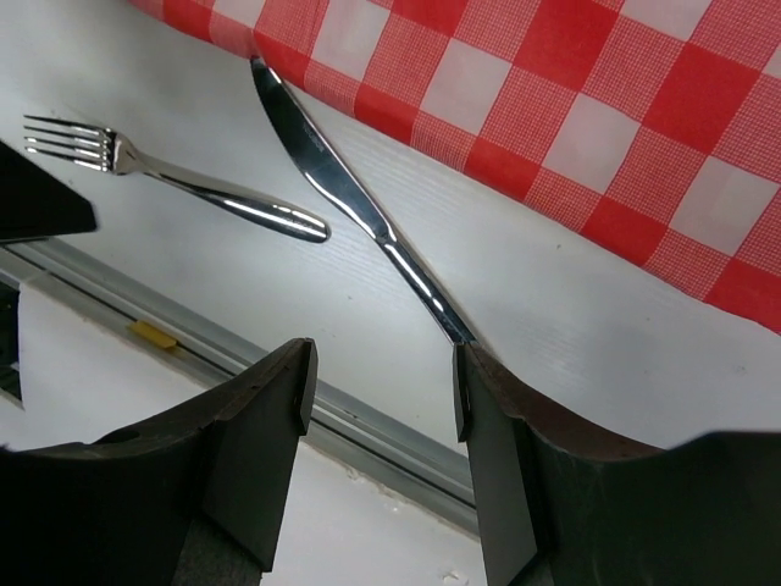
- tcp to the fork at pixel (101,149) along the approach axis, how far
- 6.6 inches
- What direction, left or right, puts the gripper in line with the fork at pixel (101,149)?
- left
